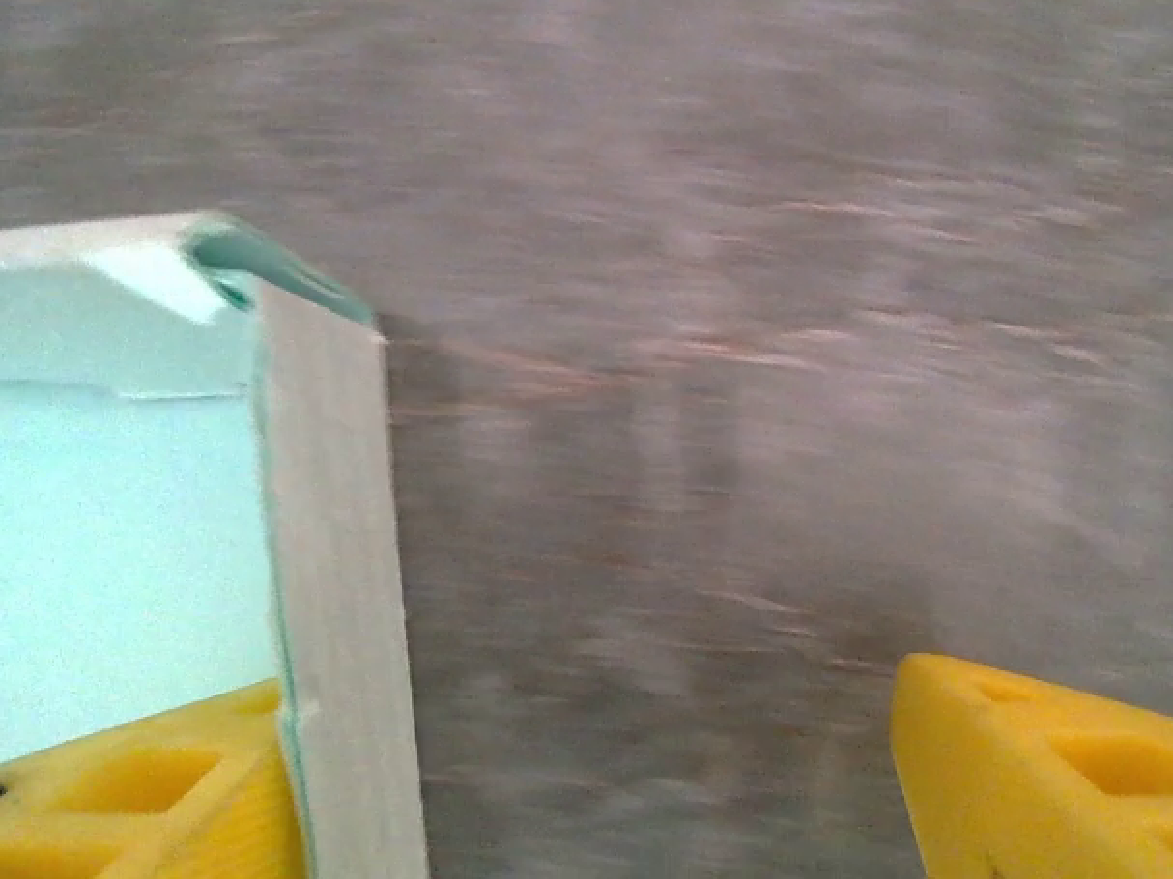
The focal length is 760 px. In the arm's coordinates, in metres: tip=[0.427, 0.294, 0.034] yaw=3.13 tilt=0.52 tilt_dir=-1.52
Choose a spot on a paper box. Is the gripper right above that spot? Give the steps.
Paper box: at (200, 512)
Where the gripper would land: (632, 664)
Offset right in the picture ≈ -0.061 m
Offset up in the picture ≈ 0.021 m
Picture right, in the arm's axes = (cos(yaw), sin(yaw)) = (cos(3.13), sin(3.13)) = (-1.000, 0.012)
Picture up, in the arm's axes = (-sin(yaw), cos(yaw)) = (-0.012, -1.000)
Move = offset right × picture right + offset up × picture up = -0.061 × (-1.000, 0.012) + 0.021 × (-0.012, -1.000) = (0.061, -0.022) m
New position = tip + move = (0.427, 0.294) + (0.061, -0.022) = (0.488, 0.272) m
Distance to move = √(0.061² + (-0.022)²) = 0.065 m
Lined up (within 0.02 m)? 0.065 ≥ 0.02, so no
